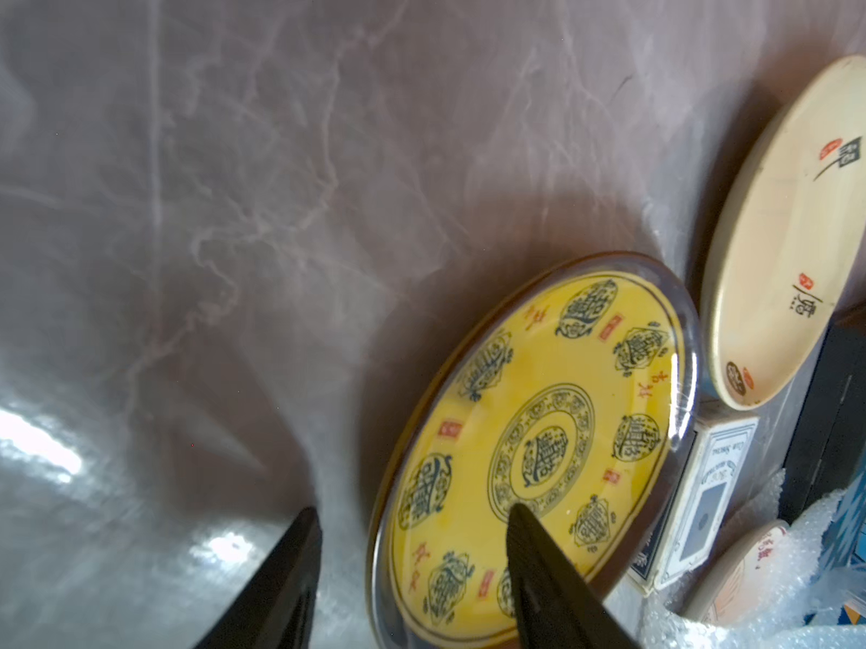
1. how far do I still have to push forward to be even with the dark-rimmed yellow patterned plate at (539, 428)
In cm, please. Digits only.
4
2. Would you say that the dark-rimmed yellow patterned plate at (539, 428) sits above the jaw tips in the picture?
yes
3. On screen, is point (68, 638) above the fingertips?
no
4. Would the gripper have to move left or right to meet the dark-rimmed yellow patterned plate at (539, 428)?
right
